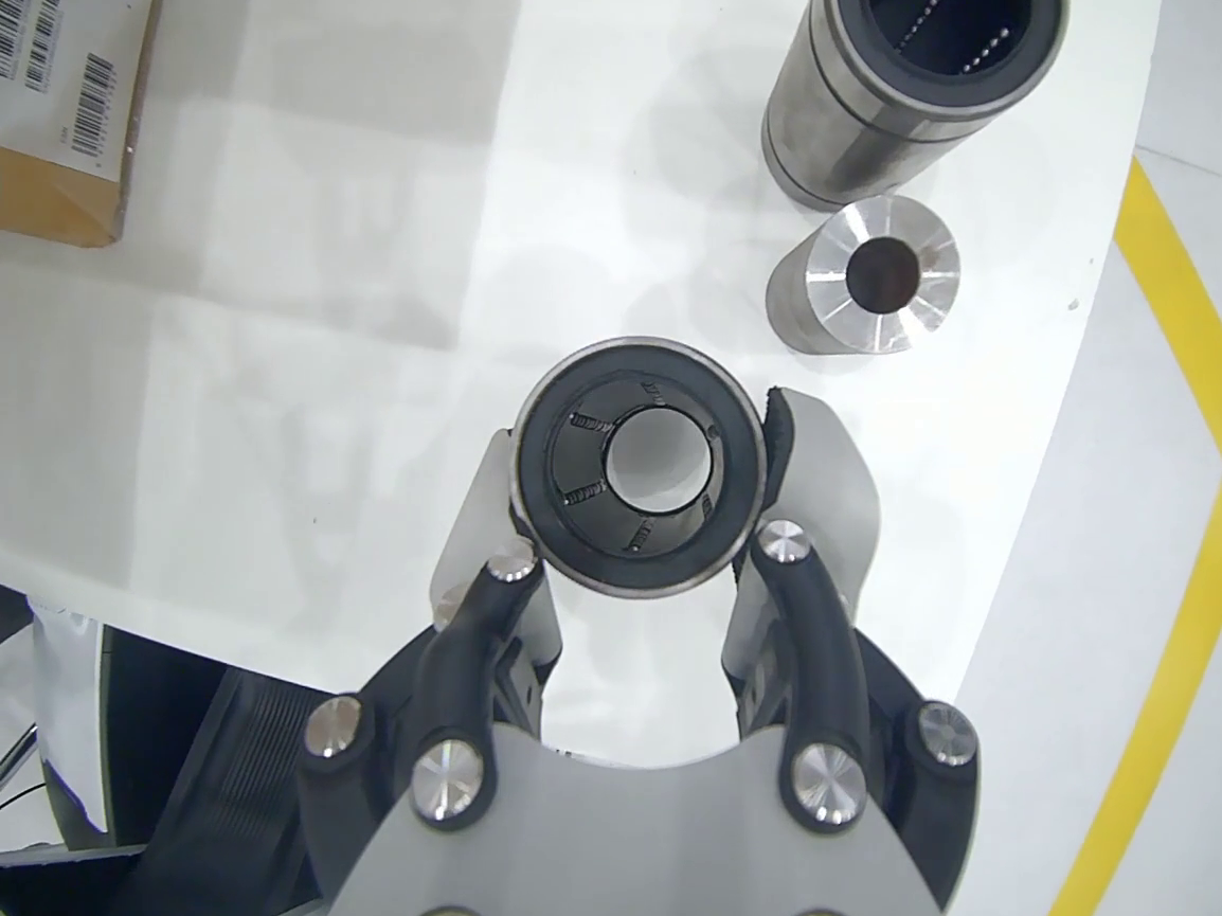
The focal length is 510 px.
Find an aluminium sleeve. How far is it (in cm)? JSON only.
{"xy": [866, 289], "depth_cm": 12.1}
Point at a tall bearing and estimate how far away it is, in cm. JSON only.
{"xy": [900, 66], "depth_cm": 9.4}
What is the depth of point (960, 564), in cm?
17.7
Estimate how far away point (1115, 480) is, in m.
0.731
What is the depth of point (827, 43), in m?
0.099
